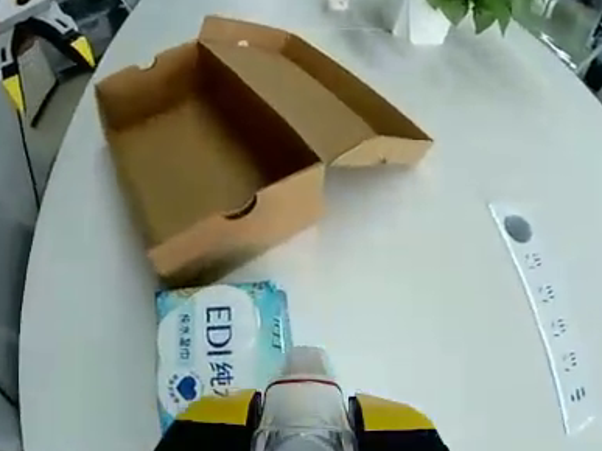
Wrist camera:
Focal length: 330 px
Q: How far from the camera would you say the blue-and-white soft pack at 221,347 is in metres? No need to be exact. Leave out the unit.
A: 0.20
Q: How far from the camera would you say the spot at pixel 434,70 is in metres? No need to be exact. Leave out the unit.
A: 0.51
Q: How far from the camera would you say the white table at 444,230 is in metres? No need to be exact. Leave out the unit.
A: 0.33
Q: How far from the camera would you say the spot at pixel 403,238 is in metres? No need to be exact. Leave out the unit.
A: 0.32
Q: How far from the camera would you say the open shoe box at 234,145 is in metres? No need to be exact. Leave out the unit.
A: 0.38
